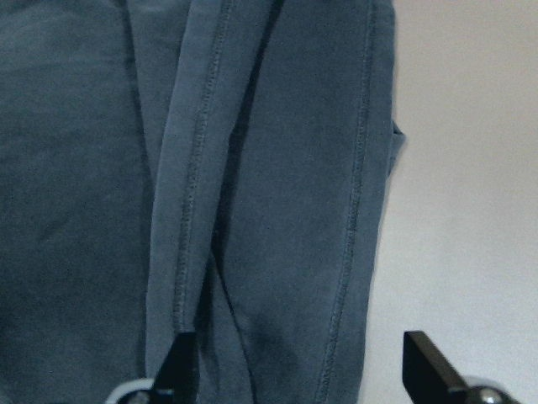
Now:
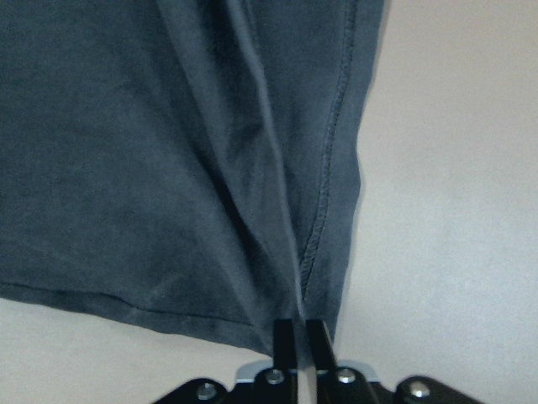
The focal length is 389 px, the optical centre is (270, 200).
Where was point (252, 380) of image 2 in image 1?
on the gripper
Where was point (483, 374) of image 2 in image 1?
out of view
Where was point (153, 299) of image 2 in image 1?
out of view
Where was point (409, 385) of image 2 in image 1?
on the gripper
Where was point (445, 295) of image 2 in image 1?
out of view
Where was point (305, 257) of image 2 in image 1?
out of view
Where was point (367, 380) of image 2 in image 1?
on the gripper
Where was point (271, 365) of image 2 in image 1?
on the gripper
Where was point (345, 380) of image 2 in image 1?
on the gripper
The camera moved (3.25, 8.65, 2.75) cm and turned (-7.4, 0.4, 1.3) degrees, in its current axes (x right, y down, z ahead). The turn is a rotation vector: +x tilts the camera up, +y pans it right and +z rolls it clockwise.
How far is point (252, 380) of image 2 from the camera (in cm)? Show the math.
In image 1: it moves with the camera, so can't triangulate
Depth by eye ~ 10.9 cm
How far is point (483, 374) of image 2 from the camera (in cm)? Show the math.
In image 1: out of view, so can't triangulate
Depth by eye ~ 18.9 cm
